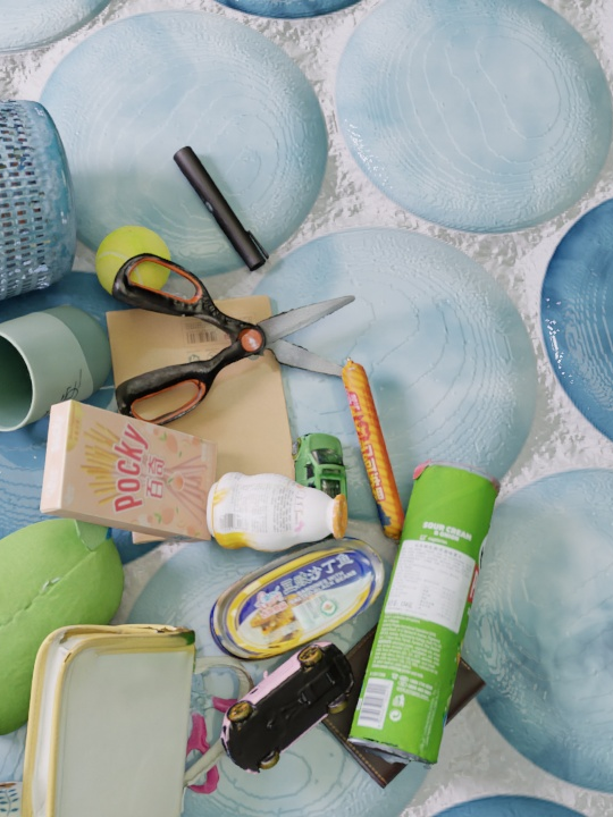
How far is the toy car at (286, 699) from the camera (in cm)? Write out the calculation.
Edge pixels: (228, 757), (344, 654)
True size across the view ≈ 12.1 cm
Apparent size = √((344 − 228)² + (757 − 654)²) = 155 px
Focal length ≈ 1040 px
Depth = focal length × true size ÷ apparent size = 1040 × 12.1 ÷ 155 = 81.2 cm
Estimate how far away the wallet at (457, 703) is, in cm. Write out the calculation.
Edge pixels: (461, 658), (357, 763)
True size across the view ≈ 12.0 cm
Apparent size = √((461 − 357)² + (763 − 658)²) = 148 px
Depth = focal length × true size ÷ apparent size = 1040 × 12.0 ÷ 148 = 84.3 cm
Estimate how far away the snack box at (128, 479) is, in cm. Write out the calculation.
Edge pixels: (46, 447), (215, 480)
True size across the view ≈ 13.6 cm
Apparent size = √((215 − 46)² + (480 − 447)²) = 172 px
Depth = focal length × true size ÷ apparent size = 1040 × 13.6 ÷ 172 = 82.2 cm
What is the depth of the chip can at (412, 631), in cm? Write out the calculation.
Edge pixels: (457, 467), (389, 759)
True size across the view ≈ 23.8 cm
Apparent size = √((457 − 389)² + (759 − 467)²) = 300 px
Depth = focal length × true size ÷ apparent size = 1040 × 23.8 ÷ 300 = 82.5 cm
